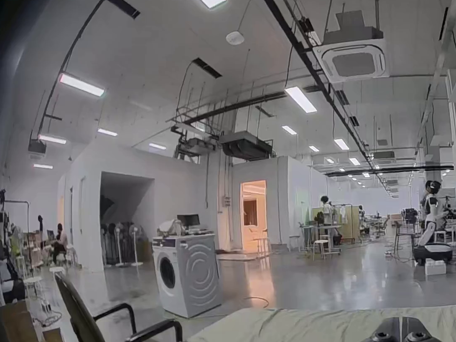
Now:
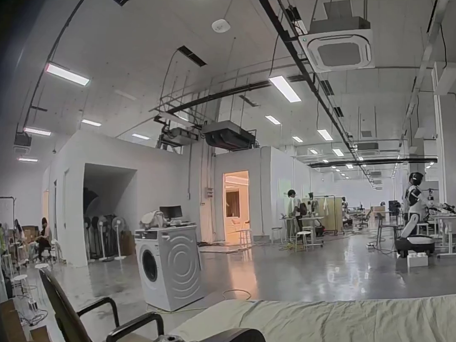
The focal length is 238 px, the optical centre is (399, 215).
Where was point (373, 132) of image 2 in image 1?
[389, 141]
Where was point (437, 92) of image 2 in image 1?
[451, 99]
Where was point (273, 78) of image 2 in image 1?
[288, 89]
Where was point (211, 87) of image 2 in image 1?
[227, 98]
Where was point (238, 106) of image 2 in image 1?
[254, 117]
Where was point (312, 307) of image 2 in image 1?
[332, 316]
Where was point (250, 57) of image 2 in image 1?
[265, 68]
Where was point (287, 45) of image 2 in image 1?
[302, 56]
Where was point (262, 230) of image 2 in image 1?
[280, 239]
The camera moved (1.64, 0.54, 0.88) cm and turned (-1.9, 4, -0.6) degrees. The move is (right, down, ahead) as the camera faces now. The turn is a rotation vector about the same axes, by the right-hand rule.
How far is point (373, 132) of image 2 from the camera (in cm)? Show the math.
Match in image 1: (389, 141)
Lens distortion: small
With the camera's turn undone = (389, 141) rotated by (1.9, -4, 0.6) degrees = (373, 132)
Shift in x = 373 − 373 = 0 px, too small to triangulate
Depth ≈ 809.2 cm
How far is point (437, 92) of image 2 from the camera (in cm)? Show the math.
Match in image 1: (451, 99)
Lens distortion: too large to triangulate
Depth ≈ 486.5 cm
